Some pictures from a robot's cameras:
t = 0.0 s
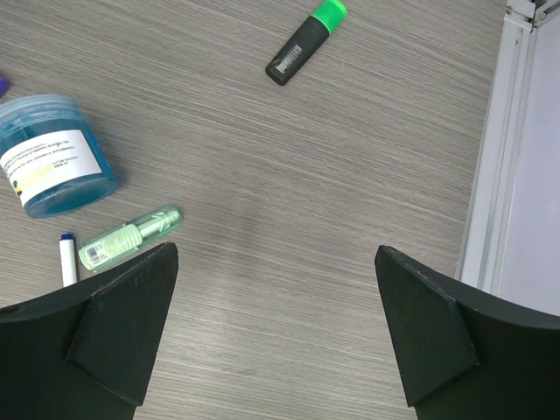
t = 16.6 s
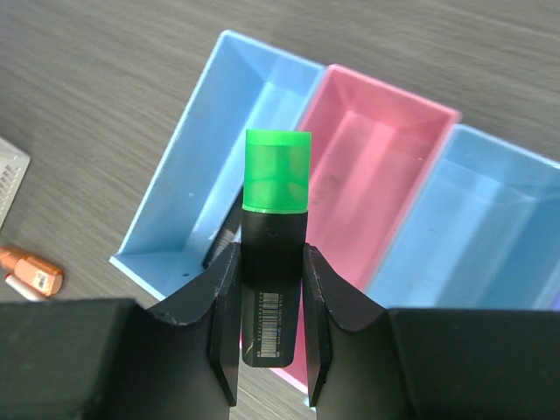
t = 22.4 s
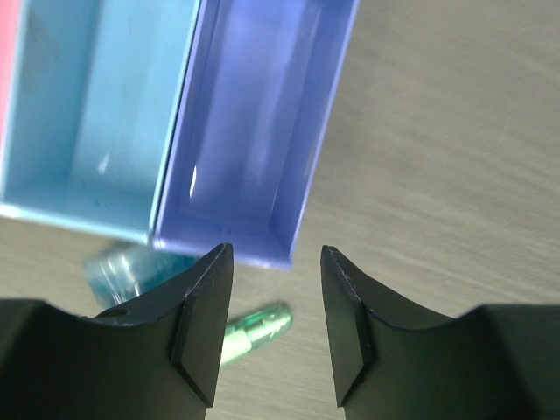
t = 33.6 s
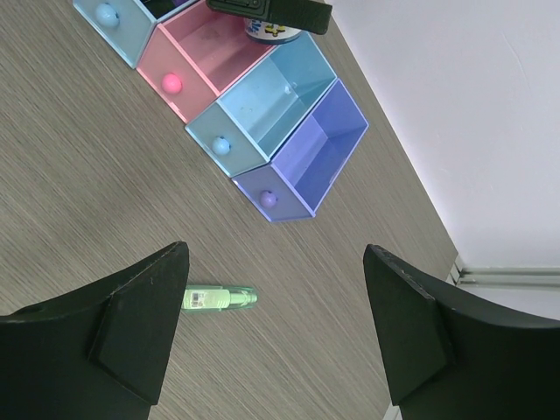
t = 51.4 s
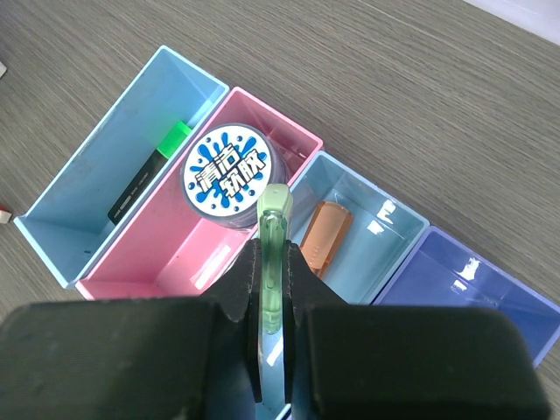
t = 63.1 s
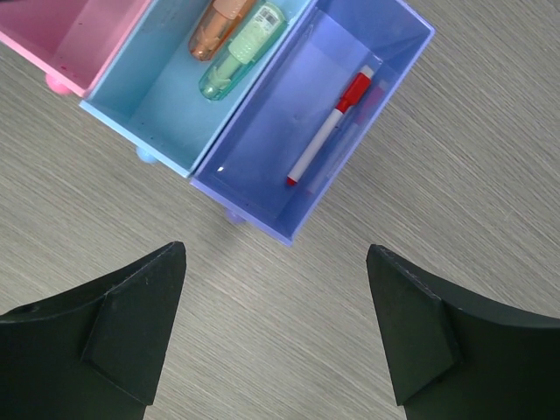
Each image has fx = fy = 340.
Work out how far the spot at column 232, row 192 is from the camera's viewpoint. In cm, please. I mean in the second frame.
The spot at column 232, row 192 sits 28.1 centimetres from the camera.
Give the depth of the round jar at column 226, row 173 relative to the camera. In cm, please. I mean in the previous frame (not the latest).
The distance from the camera to the round jar at column 226, row 173 is 21.0 centimetres.
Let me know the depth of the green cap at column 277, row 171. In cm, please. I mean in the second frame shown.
The green cap at column 277, row 171 appears at a camera distance of 12.8 centimetres.
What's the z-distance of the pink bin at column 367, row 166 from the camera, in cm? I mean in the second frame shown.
The photo places the pink bin at column 367, row 166 at a depth of 24.9 centimetres.
